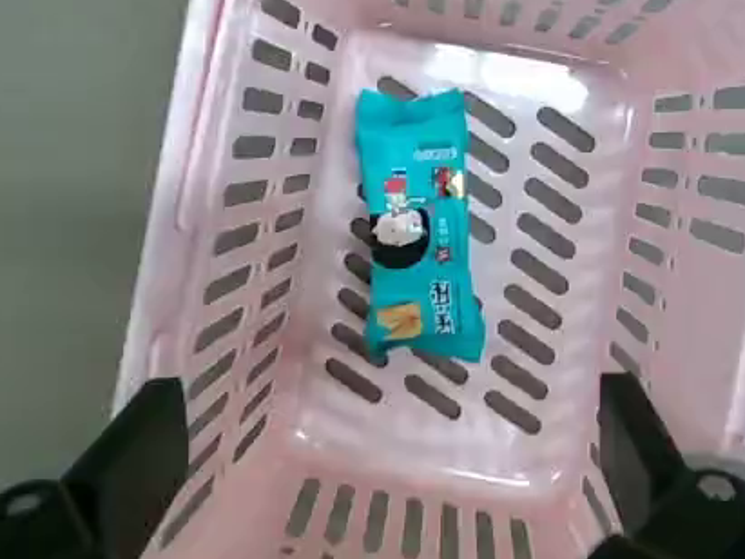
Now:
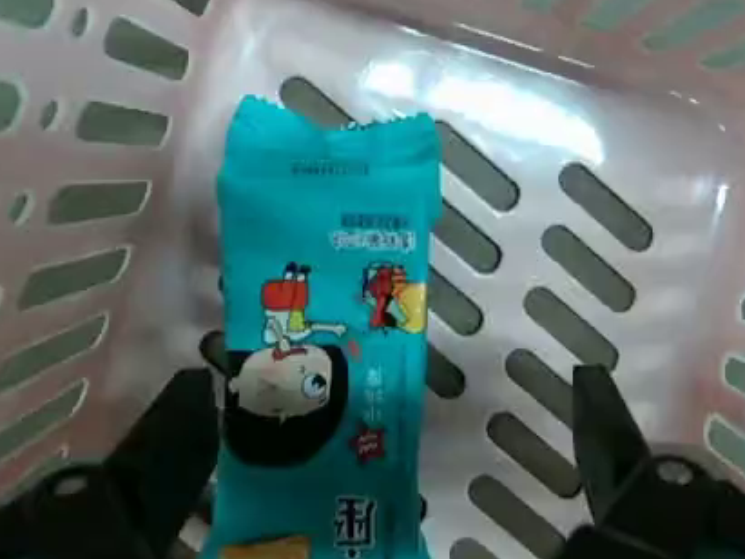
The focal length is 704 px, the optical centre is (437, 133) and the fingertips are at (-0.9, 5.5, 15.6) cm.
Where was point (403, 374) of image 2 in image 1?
[457, 220]
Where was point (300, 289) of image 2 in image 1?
[401, 182]
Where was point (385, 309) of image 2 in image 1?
[444, 188]
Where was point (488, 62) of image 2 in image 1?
[490, 56]
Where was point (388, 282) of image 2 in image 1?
[444, 175]
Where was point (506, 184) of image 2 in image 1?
[507, 122]
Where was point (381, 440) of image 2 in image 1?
[449, 252]
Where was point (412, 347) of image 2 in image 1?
[459, 206]
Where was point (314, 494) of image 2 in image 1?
[419, 281]
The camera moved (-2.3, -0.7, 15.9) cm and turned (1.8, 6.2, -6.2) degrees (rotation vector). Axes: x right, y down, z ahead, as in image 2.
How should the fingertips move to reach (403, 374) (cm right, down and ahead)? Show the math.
Match in image 1: (457, 220)
Lens distortion: small
Without the rotation = (457, 220) rotated by (-1.8, -6.2, 6.2) degrees = (370, 240)
Parallax in y = 240 − 374 = -134 px
Pixels from centre = 240 − 133 = 107 px
Depth = (focal length × move down − pixels from centre × move ahead) / parallax = (704 × (-0.7) − 107 × 15.9) / (-134) = (-492.8 − 1701.3) / (-134) = -2194.1 / (-134) = 16.4 cm
Right of the camera = (x − centre x) × depth / focal length = (403 − 437) × 16.4 / 704 = -0.8 cm
Down from the camera = (y − centre y) × depth / focal length = (374 − 133) × 16.4 / 704 = 5.6 cm
Offset = (right, down, depth) − fingertips = (-0.8, 5.6, 16.4) − (-0.9, 5.5, 15.6) = (0.1, 0.1, 0.8) cm
Between the fingers? maybe
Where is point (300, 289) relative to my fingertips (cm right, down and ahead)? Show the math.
Match in image 1: (401, 182)
Lens distortion: small
Without the rotation = (401, 182) rotated by (-1.8, -6.2, 6.2) degrees = (317, 197)
Parallax in y = 197 − 289 = -92 px
Pixels from centre = 197 − 133 = 64 px
Depth = (focal length × move down − pixels from centre × move ahead) / parallax = (704 × (-0.7) − 64 × 15.9) / (-92) = (-492.8 − 1017.6) / (-92) = -1510.4 / (-92) = 16.4 cm
Right of the camera = (x − centre x) × depth / focal length = (300 − 437) × 16.4 / 704 = -3.2 cm
Down from the camera = (y − centre y) × depth / focal length = (289 − 133) × 16.4 / 704 = 3.6 cm
Offset = (right, down, depth) − fingertips = (-3.2, 3.6, 16.4) − (-0.9, 5.5, 15.6) = (-2.3, -1.9, 0.8) cm
Between the fingers? maybe
